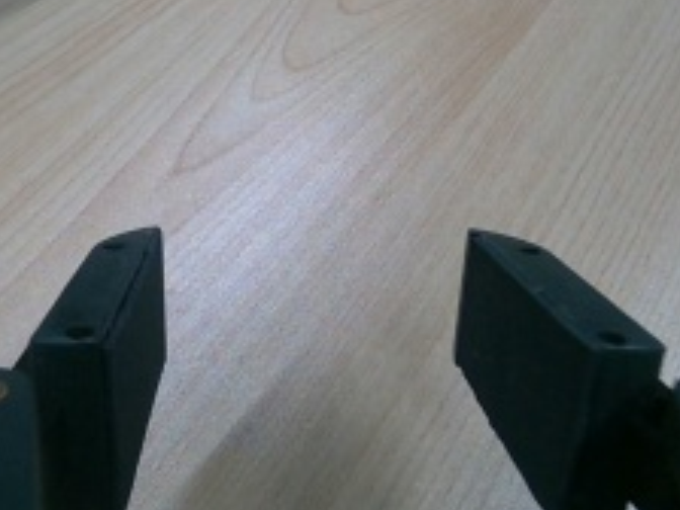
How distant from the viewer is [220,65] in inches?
6.99

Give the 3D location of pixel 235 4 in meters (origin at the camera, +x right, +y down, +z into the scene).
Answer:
(-0.031, -0.075, 0.192)

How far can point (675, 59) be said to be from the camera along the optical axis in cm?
19.3

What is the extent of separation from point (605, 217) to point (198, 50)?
0.11m

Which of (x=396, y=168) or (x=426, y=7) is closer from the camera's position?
(x=396, y=168)

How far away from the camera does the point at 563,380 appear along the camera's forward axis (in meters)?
0.08

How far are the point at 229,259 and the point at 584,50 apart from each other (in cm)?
11.9

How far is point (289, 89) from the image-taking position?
0.572ft

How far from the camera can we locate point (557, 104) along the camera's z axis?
0.589ft

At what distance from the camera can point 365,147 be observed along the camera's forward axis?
0.542 ft

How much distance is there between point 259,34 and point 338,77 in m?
0.03

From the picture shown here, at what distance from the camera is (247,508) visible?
11.6cm

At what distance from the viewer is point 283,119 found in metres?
0.17

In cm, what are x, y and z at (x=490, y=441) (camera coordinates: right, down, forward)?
(2.7, 3.5, 12.8)

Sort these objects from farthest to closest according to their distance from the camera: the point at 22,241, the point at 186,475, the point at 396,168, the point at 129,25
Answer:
the point at 129,25 > the point at 396,168 > the point at 22,241 > the point at 186,475

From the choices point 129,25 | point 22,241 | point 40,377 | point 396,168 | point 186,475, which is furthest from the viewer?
point 129,25

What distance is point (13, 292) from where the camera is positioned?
0.13 m

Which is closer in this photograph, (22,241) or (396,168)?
(22,241)

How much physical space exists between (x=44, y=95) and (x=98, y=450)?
126 millimetres

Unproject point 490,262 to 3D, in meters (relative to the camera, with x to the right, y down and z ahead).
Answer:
(0.020, 0.001, 0.093)

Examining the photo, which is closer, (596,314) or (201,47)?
(596,314)

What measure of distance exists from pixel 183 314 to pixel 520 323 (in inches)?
2.91

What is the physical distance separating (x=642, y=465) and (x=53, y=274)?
0.11 metres
